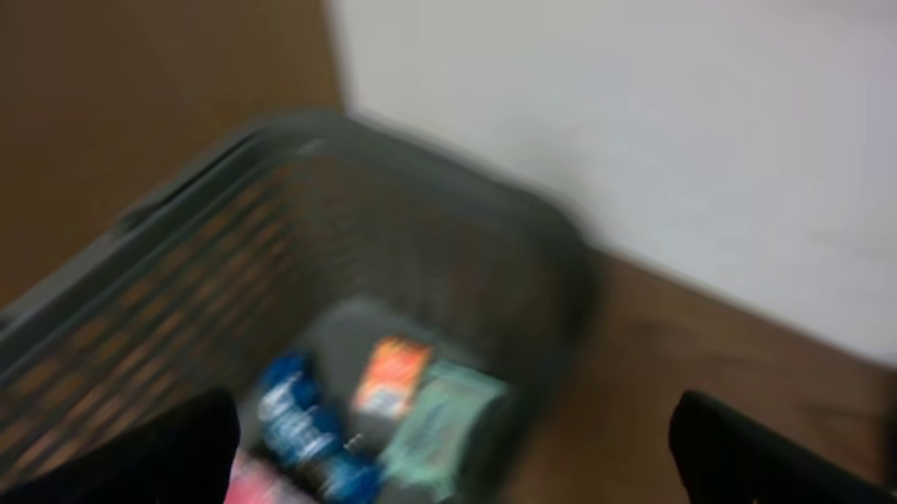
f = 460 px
> Is the orange box at x=384, y=394 narrower than 120 millimetres or not?
Yes
> Looking through the camera, how would the pale green packet at x=425, y=450 have to move, left/right, up/down and forward/back, to end up at the orange box at x=384, y=394? (Unit: millimeters)
Left by 44 millimetres, up by 41 millimetres, forward by 39 millimetres
